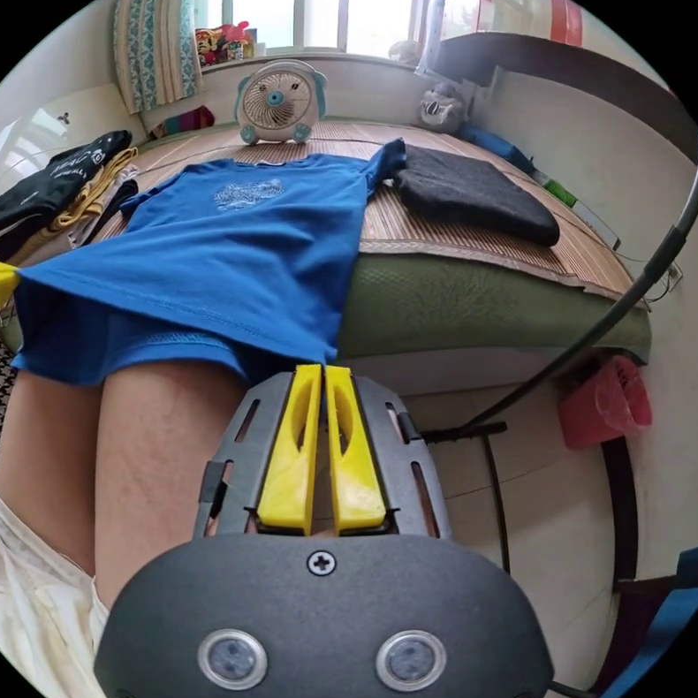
Q1. Where along the depth axis is point <477, 183>, counting from the camera?
A1. 51.3 centimetres

Q2. Which one's further back, point <464, 501> or point <474, 332>?
A2. point <464, 501>

Q3. which of point <481, 272> and point <489, 482> does the camera see from farther away
A3. point <489, 482>

Q4. I want to know how far point <532, 225> is from the camera.
A4. 43.0 centimetres

Q5. how far away is point <439, 283> from the camera in this shot
A5. 38.7 centimetres

Q6. How distant is point <481, 272> from point <532, 225>?
A6. 23.1 centimetres

